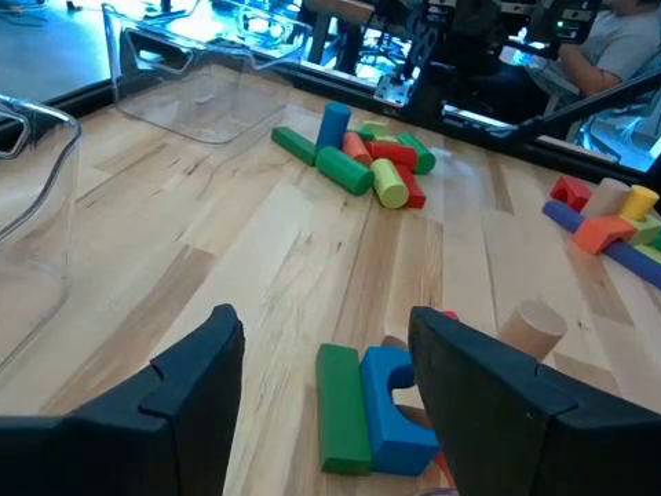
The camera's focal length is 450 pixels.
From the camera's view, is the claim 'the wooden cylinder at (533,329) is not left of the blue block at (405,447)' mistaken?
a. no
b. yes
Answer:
a
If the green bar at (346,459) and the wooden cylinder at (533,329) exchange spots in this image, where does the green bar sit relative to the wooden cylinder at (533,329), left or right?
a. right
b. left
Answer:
a
